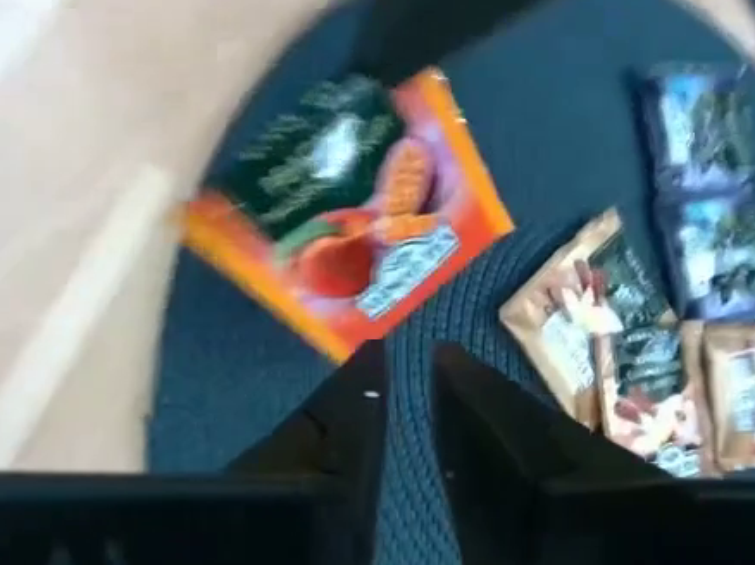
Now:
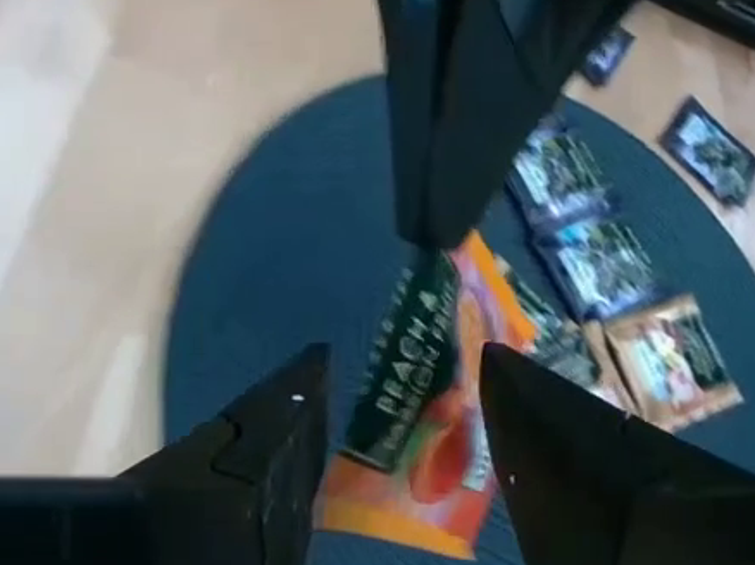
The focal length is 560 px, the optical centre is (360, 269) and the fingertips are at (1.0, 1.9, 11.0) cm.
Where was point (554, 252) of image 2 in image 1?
[675, 228]
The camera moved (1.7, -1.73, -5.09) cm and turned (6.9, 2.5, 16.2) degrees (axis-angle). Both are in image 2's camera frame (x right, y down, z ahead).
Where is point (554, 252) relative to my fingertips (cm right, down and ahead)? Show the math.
Same point in image 1: (675, 228)
Lens distortion: small
Corrected for the turn = (675, 228) rotated by (-6.9, -2.5, -16.2) degrees = (627, 215)
Shift in x = 627 - 554 = 73 px
Pixels from centre = 627 - 360 = 267 px
Depth = (focal length × move right - pixels from centre × move ahead) / shift = (560 × 1.7 - 267 × (-5.09)) / 73 = (952 - (-1359.03)) / 73 = 2311.03 / 73 = 31.7 cm
Right of the camera = (x - centre x) × depth / focal length = (554 - 360) × 31.7 / 560 = 11.0 cm
Down from the camera = (y - centre y) × depth / focal length = (252 - 269) × 31.7 / 560 = -1.0 cm
Offset = (right, down, depth) - fingertips = (11.0, -1.0, 31.7) - (1.0, 1.9, 11.0) = (10.0, -2.9, 20.7) cm
Between the fingers? no
